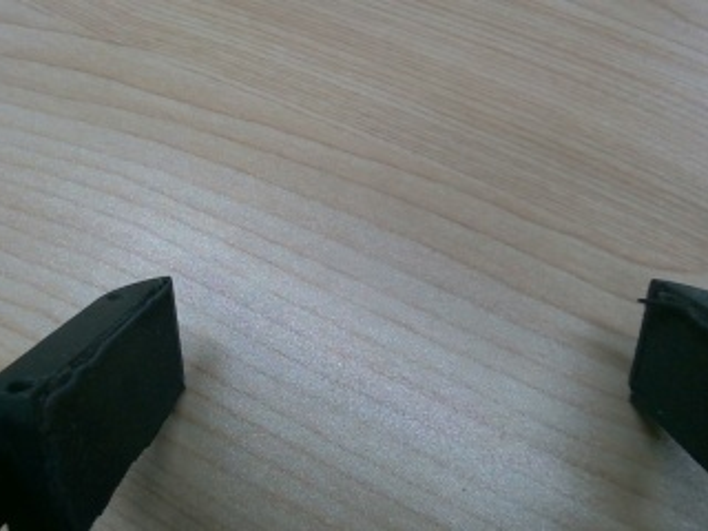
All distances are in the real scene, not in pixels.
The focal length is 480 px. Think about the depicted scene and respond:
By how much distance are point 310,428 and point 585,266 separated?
0.07 meters

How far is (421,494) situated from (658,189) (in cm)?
9.5

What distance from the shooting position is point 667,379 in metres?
0.08

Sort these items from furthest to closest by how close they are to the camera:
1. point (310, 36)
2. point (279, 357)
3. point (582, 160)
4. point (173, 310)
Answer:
point (310, 36)
point (582, 160)
point (279, 357)
point (173, 310)

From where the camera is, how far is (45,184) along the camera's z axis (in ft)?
0.41

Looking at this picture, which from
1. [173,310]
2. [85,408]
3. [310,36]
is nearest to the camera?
[85,408]

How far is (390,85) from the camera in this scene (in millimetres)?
136

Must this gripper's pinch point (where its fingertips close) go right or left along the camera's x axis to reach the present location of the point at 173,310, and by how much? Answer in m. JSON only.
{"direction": "left", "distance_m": 0.041}

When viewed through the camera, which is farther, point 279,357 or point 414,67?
point 414,67

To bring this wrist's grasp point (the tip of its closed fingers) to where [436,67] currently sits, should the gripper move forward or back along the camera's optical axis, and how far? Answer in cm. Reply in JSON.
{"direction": "forward", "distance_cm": 2.7}

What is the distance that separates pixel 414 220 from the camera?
118mm

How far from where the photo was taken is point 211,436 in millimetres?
97

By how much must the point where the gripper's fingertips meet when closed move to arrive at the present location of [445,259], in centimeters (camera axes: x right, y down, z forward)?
(1.1, -0.8, 0.1)

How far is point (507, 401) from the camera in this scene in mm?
99

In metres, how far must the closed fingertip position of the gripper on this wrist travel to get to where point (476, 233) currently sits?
0.02

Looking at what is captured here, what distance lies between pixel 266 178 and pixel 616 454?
0.10m

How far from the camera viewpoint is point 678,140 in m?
0.13

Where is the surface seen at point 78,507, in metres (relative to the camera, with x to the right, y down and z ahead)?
(-0.035, 0.030, 0.061)

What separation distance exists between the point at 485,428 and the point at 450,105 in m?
0.09

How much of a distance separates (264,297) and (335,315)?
0.02 m

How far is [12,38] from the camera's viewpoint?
147mm

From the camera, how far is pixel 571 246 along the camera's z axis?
114 mm

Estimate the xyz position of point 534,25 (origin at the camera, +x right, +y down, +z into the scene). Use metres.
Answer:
(0.055, -0.074, 0.146)

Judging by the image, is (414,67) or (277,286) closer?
(277,286)

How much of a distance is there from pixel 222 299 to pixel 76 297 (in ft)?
0.11

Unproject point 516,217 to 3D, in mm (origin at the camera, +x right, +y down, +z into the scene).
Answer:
(40, -12, 117)

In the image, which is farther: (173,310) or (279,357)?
(279,357)
